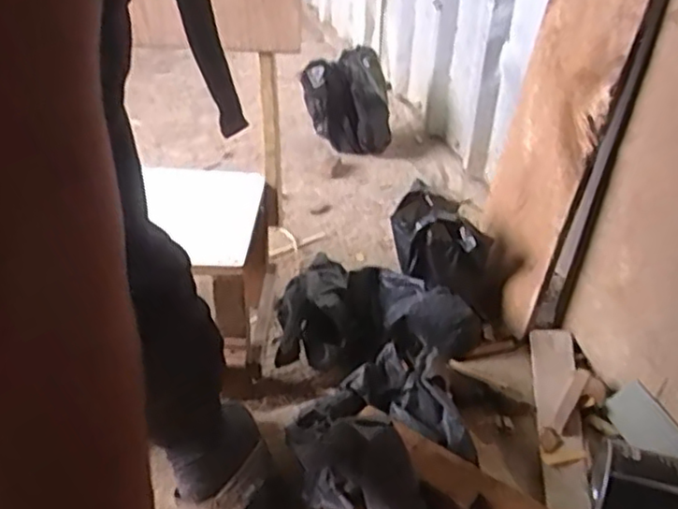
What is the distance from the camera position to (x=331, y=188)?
1.509m

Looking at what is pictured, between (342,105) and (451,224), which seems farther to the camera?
(342,105)

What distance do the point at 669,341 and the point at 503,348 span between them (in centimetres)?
24.6

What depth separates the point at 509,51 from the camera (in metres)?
1.350

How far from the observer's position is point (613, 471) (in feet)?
2.097

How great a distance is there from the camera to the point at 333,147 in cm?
167.8

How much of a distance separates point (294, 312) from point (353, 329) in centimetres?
9.4

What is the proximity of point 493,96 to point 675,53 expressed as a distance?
24.43 inches

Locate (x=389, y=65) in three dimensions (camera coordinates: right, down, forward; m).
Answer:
(0.151, -0.528, 1.956)

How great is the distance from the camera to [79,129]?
0.187m

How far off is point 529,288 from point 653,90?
306 mm

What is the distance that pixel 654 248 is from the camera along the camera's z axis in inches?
33.23

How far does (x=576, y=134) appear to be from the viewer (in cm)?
89.6

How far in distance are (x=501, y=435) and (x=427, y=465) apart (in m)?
0.160

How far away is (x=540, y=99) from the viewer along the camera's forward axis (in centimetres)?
96.1

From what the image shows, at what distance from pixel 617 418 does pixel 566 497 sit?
0.170 m

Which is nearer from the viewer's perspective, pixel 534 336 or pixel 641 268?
pixel 641 268

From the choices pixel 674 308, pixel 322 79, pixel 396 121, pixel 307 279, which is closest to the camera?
pixel 674 308

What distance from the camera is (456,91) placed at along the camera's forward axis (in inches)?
63.05

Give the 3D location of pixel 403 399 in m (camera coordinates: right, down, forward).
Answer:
(0.080, 0.179, 0.786)

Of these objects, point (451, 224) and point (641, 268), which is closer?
point (641, 268)

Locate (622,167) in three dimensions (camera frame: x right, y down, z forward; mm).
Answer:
(388, -116, 895)

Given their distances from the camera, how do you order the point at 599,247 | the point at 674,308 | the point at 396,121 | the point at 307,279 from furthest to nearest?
1. the point at 396,121
2. the point at 307,279
3. the point at 599,247
4. the point at 674,308
